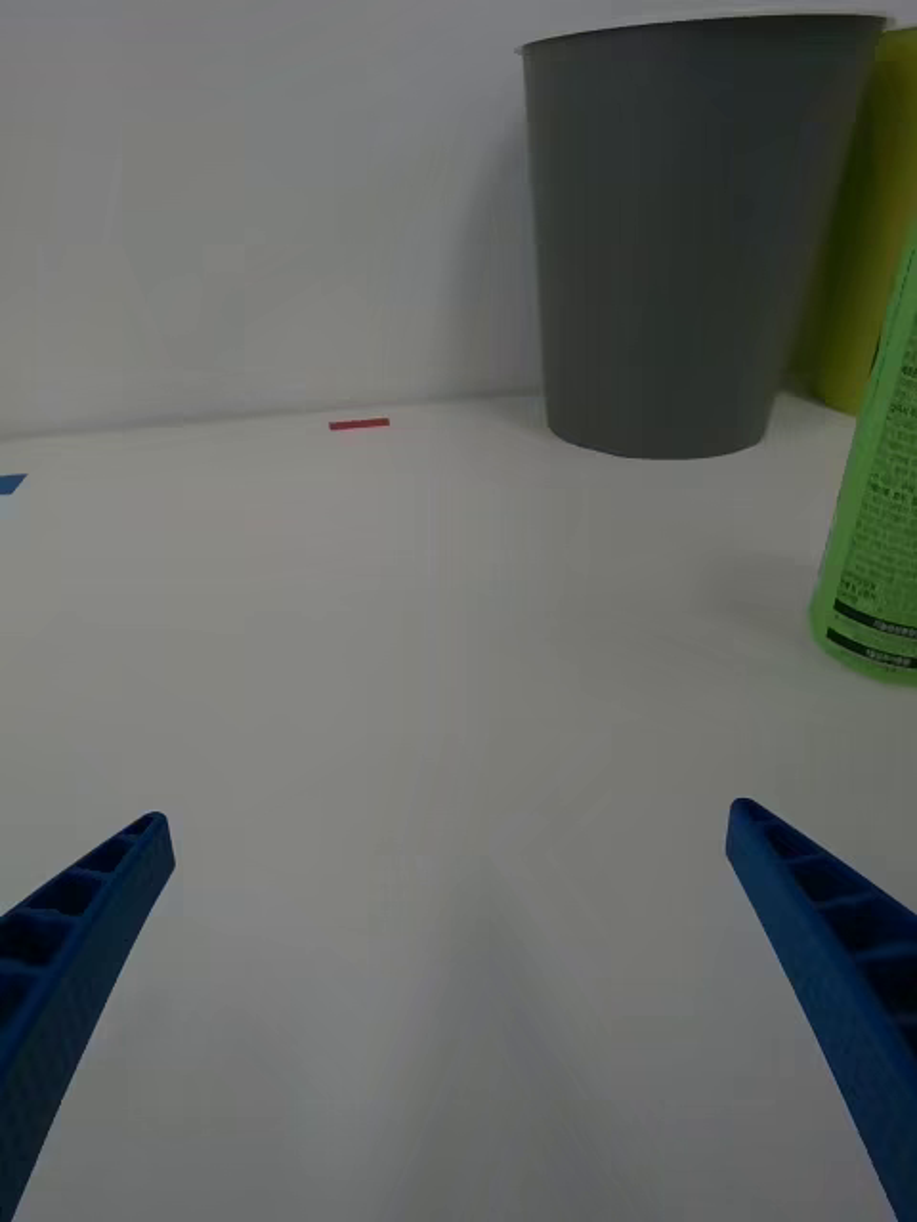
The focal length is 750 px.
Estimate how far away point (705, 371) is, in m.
0.45
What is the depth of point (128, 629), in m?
0.34
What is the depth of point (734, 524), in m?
0.40
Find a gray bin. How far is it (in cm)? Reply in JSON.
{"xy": [679, 214], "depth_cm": 40.5}
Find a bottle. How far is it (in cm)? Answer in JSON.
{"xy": [864, 600], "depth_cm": 27.6}
